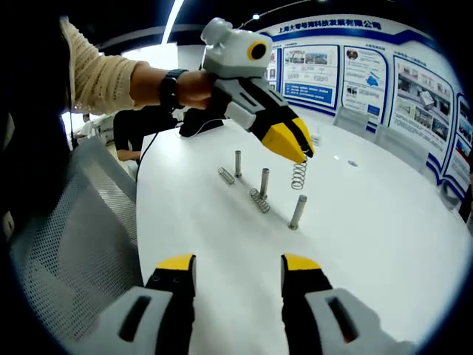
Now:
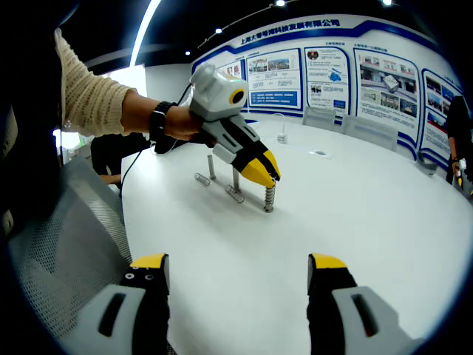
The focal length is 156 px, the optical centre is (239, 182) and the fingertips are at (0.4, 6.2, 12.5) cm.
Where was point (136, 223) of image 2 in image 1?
[148, 217]
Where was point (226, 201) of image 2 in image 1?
[250, 206]
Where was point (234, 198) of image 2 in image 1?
[259, 205]
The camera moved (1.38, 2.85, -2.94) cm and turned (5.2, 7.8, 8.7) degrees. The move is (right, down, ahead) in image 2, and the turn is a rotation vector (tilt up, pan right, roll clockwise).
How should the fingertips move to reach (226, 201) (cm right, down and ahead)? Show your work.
Same point in image 1: (250, 206)
Lens distortion: small
With the camera's turn undone = (250, 206) rotated by (-5.2, -7.8, -8.7) degrees = (233, 220)
Disparity in y = 220 - 201 = 19 px
Pixels from centre = 220 - 182 = 38 px
Depth = (focal length * move down - pixels from centre * move ahead) / disparity = (156 * 2.85 - 38 * (-2.94)) / 19 = (444.6 - (-111.72)) / 19 = 556.32 / 19 = 29.3 cm
Right of the camera = (x - centre x) * depth / focal length = (226 - 239) * 29.3 / 156 = -2.4 cm
Down from the camera = (y - centre y) * depth / focal length = (201 - 182) * 29.3 / 156 = 3.6 cm
Offset = (right, down, depth) - fingertips = (-2.4, 3.6, 29.3) - (0.4, 6.2, 12.5) = (-2.8, -2.6, 16.8) cm
Between the fingers? no
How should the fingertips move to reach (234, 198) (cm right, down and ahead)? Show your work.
Same point in image 1: (259, 205)
Lens distortion: small
With the camera's turn undone = (259, 205) rotated by (-5.2, -7.8, -8.7) degrees = (242, 218)
Disparity in y = 218 - 198 = 20 px
Pixels from centre = 218 - 182 = 36 px
Depth = (focal length * move down - pixels from centre * move ahead) / disparity = (156 * 2.85 - 36 * (-2.94)) / 20 = (444.6 - (-105.84)) / 20 = 550.44 / 20 = 27.5 cm
Right of the camera = (x - centre x) * depth / focal length = (234 - 239) * 27.5 / 156 = -0.9 cm
Down from the camera = (y - centre y) * depth / focal length = (198 - 182) * 27.5 / 156 = 2.8 cm
Offset = (right, down, depth) - fingertips = (-0.9, 2.8, 27.5) - (0.4, 6.2, 12.5) = (-1.3, -3.4, 15.0) cm
Between the fingers? no
